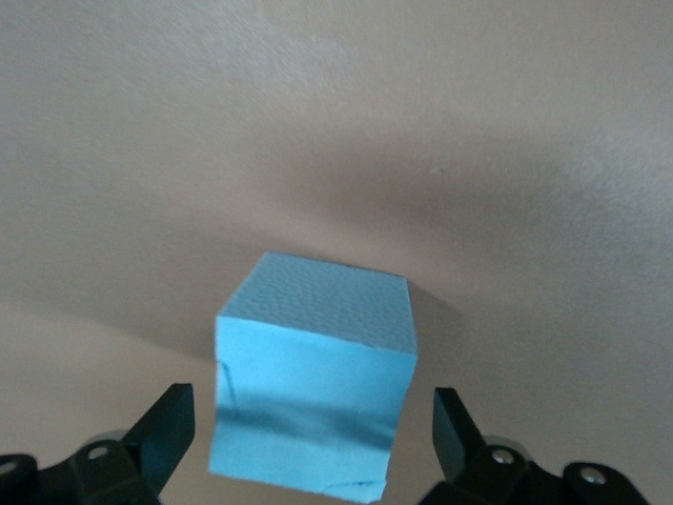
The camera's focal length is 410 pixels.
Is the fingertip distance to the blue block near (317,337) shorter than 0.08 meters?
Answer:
yes
